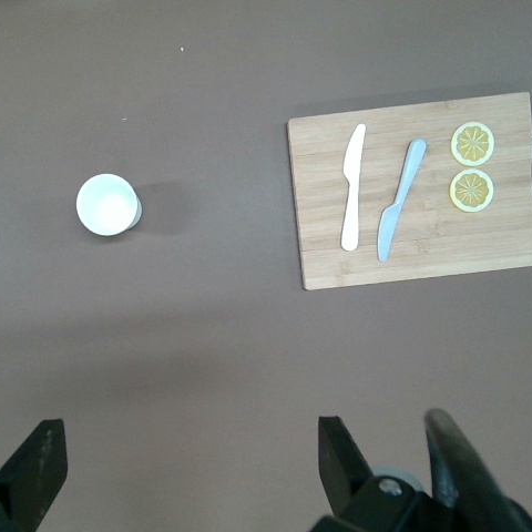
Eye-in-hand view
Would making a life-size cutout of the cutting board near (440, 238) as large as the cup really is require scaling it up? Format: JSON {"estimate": "no"}
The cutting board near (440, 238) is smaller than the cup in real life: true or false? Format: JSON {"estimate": "false"}
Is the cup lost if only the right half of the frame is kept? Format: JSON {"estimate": "yes"}
